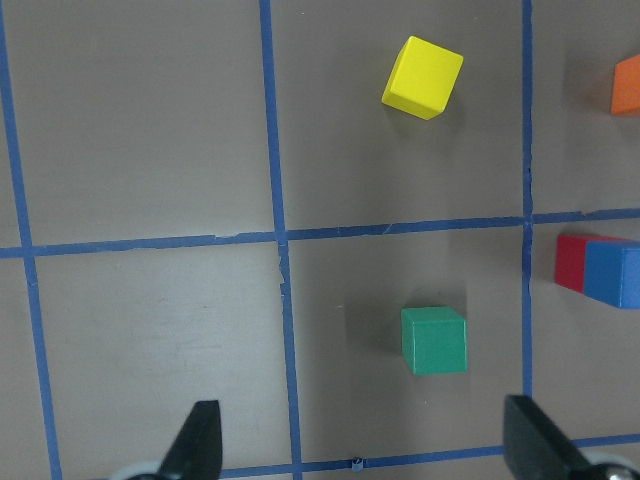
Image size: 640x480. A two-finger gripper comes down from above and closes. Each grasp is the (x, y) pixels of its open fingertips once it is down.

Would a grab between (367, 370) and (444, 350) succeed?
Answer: No

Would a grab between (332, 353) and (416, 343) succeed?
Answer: No

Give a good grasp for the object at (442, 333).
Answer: [[390, 347], [468, 327]]

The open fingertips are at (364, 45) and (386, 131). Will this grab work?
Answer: No

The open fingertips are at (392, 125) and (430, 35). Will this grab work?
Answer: Yes

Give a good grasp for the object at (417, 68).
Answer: [[380, 68], [453, 97]]

